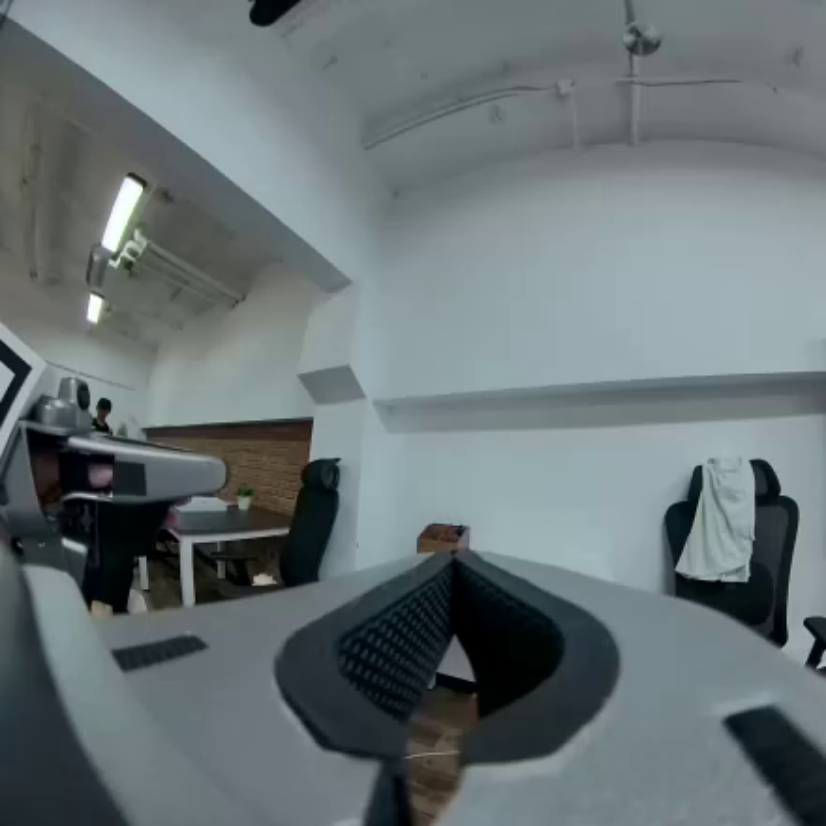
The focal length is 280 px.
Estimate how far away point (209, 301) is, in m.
2.874
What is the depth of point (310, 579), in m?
1.065
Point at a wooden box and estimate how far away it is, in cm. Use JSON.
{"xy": [443, 537], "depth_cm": 118.1}
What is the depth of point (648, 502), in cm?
102.5
